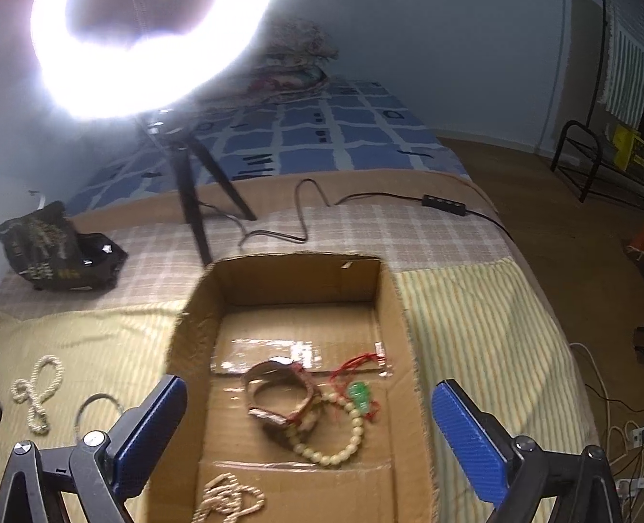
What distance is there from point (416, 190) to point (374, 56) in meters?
1.21

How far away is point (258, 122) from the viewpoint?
0.79 m

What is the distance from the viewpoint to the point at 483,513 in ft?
0.47

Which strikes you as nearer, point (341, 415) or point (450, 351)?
point (341, 415)

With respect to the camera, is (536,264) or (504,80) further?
(504,80)

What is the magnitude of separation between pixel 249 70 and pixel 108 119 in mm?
516

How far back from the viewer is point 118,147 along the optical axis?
823 millimetres

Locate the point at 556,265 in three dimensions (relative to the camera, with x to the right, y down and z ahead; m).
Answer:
(0.844, -0.013, 0.823)

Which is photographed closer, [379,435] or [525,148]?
[379,435]

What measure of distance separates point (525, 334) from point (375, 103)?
924 mm

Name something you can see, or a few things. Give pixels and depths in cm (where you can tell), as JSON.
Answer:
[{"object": "green charm", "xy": [359, 395], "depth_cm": 22.4}, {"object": "cardboard box", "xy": [406, 342], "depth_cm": 20.3}, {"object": "cream bead bracelet", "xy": [340, 456]}, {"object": "brown strap watch", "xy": [278, 399], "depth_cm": 22.5}, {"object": "glaring ring light", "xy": [151, 33]}, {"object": "coiled pearl bracelet", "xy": [228, 508]}]

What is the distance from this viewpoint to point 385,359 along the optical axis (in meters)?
0.24

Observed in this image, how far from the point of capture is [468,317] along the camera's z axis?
278 millimetres

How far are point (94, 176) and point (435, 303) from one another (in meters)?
0.96

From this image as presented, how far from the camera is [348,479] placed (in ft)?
0.58

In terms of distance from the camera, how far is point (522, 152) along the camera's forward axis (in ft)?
5.02

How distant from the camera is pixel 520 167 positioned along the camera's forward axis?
1.35 m

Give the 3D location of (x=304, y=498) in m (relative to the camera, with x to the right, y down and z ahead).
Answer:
(-0.011, 0.172, 0.166)
